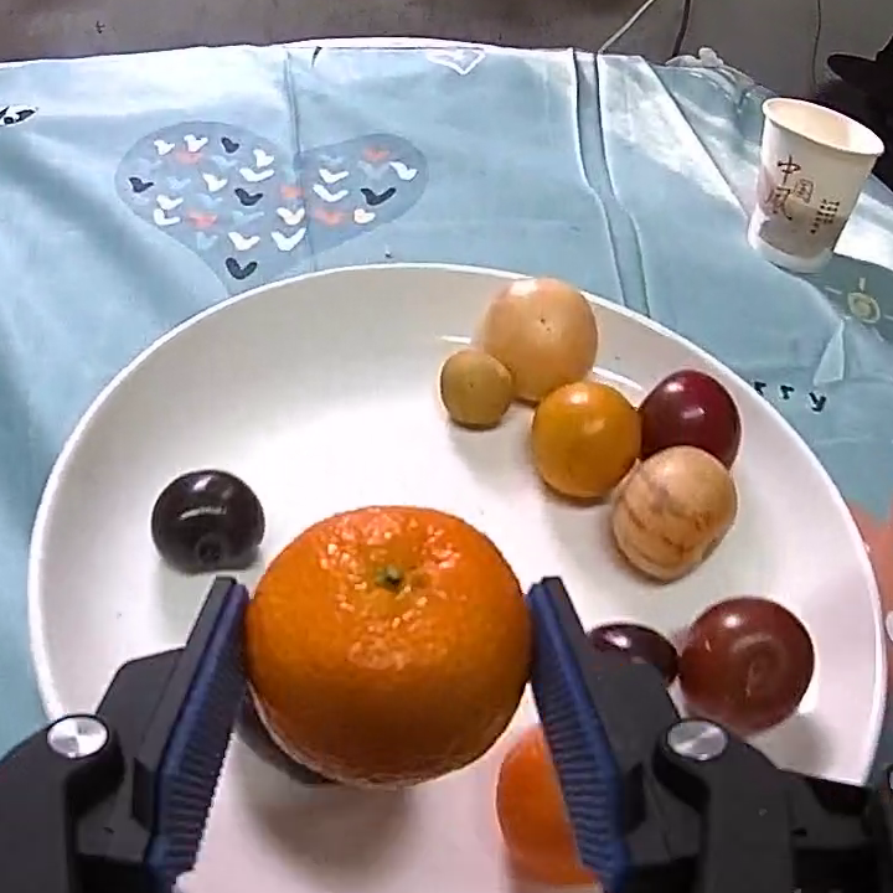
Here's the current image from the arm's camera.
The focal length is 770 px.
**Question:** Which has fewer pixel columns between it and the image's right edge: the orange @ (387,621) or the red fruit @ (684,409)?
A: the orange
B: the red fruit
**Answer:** B

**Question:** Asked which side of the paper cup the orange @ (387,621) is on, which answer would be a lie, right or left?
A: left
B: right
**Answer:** B

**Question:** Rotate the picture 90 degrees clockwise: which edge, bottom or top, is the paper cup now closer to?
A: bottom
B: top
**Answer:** A

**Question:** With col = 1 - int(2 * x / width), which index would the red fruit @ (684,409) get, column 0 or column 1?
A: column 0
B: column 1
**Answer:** A

